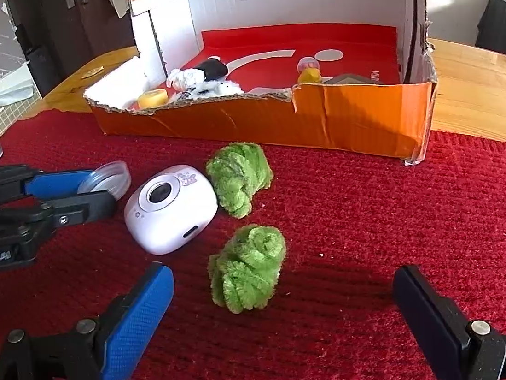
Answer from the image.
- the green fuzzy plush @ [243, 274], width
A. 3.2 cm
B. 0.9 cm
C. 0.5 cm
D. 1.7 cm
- A
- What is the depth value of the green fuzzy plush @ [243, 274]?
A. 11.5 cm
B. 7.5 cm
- A
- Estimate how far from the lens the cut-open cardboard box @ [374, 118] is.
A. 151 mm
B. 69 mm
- A
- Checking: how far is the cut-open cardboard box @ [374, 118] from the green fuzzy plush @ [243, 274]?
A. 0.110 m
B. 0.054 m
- A
